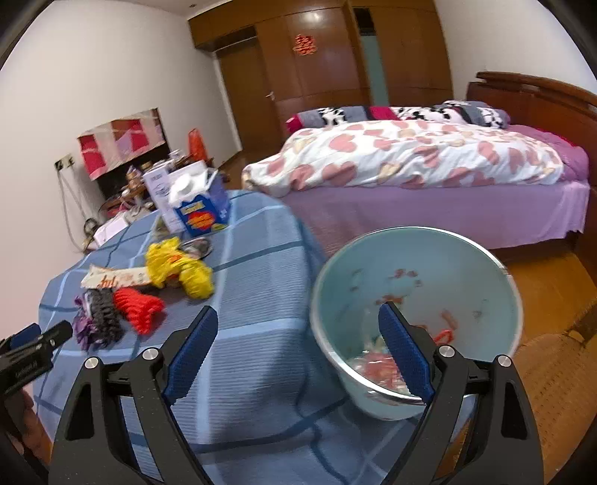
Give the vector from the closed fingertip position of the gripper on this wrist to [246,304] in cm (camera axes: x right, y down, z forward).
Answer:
(-4.7, 2.0, 7.9)

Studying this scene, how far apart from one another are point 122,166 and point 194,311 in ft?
5.866

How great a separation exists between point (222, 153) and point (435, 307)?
3.695 meters

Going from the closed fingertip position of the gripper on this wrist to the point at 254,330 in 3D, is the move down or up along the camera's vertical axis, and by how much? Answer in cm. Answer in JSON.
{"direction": "down", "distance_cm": 3.6}

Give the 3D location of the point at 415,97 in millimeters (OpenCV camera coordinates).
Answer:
(1719, -2114, 2481)

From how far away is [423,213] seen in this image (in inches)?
28.16

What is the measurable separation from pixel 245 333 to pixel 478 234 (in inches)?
37.75

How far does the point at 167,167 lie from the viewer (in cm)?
32.8

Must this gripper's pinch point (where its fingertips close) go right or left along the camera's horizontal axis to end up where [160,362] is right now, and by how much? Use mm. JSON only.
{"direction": "left", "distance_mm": 49}

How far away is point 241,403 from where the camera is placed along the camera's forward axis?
13.3 centimetres

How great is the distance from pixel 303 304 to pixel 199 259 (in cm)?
17.6

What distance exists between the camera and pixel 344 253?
26.7 centimetres

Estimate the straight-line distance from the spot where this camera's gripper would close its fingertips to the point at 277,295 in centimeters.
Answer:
8.4

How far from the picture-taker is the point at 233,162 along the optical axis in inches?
138.70

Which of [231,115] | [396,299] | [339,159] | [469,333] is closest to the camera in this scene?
[469,333]

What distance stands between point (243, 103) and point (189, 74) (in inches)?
47.16

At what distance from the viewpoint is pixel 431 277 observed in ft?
0.948

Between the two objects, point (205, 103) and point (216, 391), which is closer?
point (216, 391)

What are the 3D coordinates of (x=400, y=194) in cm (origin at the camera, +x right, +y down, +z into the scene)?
(34.7, -16.6, 69.6)

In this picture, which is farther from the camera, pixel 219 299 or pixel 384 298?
pixel 384 298

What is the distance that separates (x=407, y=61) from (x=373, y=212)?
3118 mm

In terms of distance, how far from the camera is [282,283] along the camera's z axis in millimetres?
223

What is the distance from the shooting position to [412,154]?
0.644 meters

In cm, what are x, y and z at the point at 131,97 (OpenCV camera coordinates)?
(-155.6, -139.8, 141.9)

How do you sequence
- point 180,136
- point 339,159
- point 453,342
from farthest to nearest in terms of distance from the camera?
1. point 180,136
2. point 339,159
3. point 453,342

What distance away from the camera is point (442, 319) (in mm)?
293

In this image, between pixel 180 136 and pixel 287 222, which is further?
pixel 180 136
